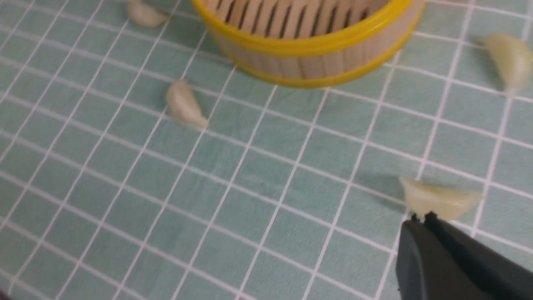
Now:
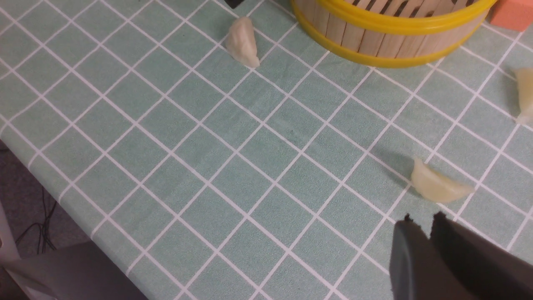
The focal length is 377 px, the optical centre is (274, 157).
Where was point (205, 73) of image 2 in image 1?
[157, 149]
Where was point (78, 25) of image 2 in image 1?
[21, 138]
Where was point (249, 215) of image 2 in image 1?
[241, 291]
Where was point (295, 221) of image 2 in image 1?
[292, 285]
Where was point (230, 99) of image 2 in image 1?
[190, 168]
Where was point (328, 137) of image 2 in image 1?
[304, 179]
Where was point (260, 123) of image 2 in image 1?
[227, 185]
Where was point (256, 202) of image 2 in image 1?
[245, 274]
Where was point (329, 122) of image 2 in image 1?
[299, 162]
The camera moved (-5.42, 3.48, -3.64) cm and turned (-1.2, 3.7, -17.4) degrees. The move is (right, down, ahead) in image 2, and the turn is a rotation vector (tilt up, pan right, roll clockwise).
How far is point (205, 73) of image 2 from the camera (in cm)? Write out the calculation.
Same point in image 1: (157, 149)
Lens distortion: small
With the camera's turn undone = (157, 149) rotated by (1.2, -3.7, 17.4) degrees = (139, 102)
Shift in x = 139 - 205 = -66 px
Pixels from centre = 139 - 274 = -135 px
Depth = (focal length · move right - pixels from centre · move ahead) / shift = (377 · (-5.42) - (-135) · (-3.64)) / (-66) = (-2043.34 - 491.4) / (-66) = -2534.74 / (-66) = 38.4 cm
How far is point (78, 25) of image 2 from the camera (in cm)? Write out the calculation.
Same point in image 1: (21, 138)
Lens distortion: small
With the camera's turn undone = (21, 138) rotated by (1.2, -3.7, 17.4) degrees = (3, 47)
Shift in x = 3 - 78 = -75 px
Pixels from centre = 3 - 274 = -271 px
Depth = (focal length · move right - pixels from centre · move ahead) / shift = (377 · (-5.42) - (-271) · (-3.64)) / (-75) = (-2043.34 - 986.44) / (-75) = -3029.78 / (-75) = 40.4 cm
